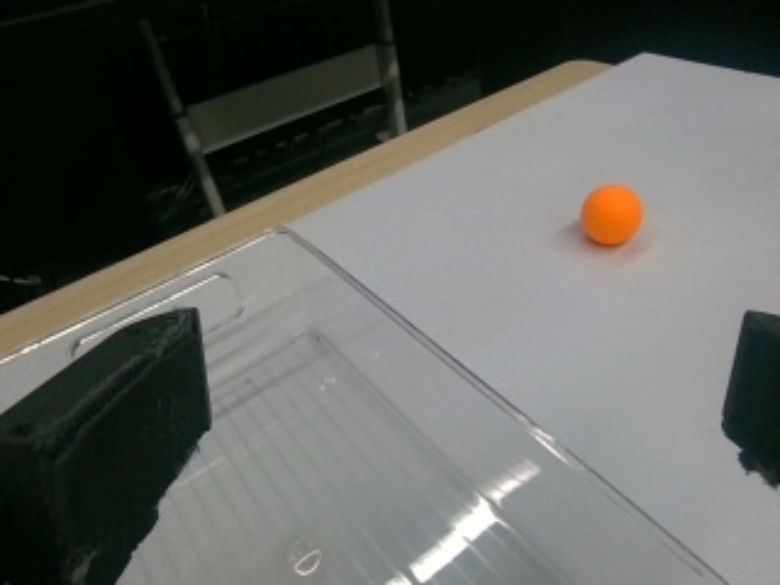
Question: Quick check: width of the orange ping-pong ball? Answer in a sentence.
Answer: The width of the orange ping-pong ball is 3.9 centimeters.

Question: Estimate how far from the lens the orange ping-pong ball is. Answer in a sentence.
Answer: The depth of the orange ping-pong ball is 35.0 centimeters.

